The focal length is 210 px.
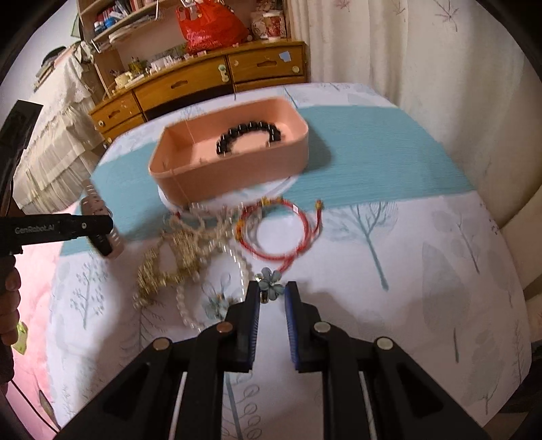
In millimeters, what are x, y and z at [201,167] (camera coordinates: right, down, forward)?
(-66, -61, 178)

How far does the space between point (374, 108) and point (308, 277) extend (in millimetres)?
342

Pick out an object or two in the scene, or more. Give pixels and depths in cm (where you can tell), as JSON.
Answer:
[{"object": "teal runner", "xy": [373, 152], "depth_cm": 22.9}, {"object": "round table", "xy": [422, 271], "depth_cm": 14.3}, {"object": "blue flower earring", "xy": [271, 284], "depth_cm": 13.5}, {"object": "red bag", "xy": [210, 27]}, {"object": "pink box", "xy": [230, 169], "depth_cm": 18.9}, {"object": "wooden dresser", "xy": [203, 81], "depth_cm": 72.7}]

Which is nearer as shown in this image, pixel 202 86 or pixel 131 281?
pixel 131 281

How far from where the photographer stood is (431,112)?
0.228 m

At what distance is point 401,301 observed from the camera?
0.135 metres

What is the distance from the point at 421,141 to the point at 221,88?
894 millimetres

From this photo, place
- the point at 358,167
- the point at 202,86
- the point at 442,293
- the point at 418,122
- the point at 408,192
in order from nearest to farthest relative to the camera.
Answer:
the point at 442,293
the point at 408,192
the point at 358,167
the point at 418,122
the point at 202,86

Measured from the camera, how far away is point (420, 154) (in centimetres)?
22.2

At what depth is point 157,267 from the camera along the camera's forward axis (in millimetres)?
177

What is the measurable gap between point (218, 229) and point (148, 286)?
0.086 m

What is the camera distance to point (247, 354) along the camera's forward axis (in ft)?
0.212

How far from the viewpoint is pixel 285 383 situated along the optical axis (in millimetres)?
116

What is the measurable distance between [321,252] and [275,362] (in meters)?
0.094

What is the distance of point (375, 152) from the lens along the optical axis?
22.8 cm

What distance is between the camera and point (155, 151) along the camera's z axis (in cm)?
20.7

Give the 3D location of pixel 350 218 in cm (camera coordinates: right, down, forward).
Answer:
(7.2, -1.3, 18.0)

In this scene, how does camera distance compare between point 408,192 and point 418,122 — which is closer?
point 408,192
